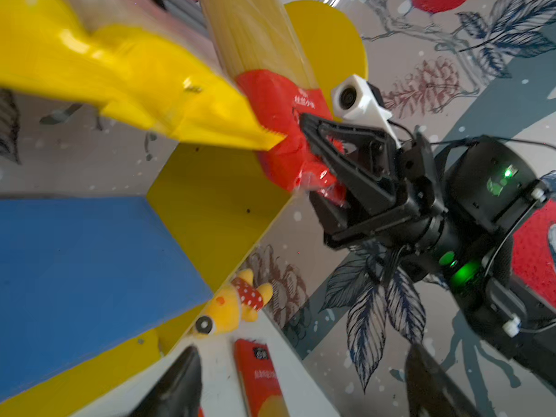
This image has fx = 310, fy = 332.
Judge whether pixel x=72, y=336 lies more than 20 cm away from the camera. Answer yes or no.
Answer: Yes.
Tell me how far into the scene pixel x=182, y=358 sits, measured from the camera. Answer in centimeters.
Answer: 9.2 cm.
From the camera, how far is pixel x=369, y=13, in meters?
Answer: 0.685 m.
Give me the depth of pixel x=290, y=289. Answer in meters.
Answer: 0.817 m.
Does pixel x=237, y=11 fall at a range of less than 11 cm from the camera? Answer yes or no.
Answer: No.
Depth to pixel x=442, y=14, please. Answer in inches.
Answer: 23.7 in.
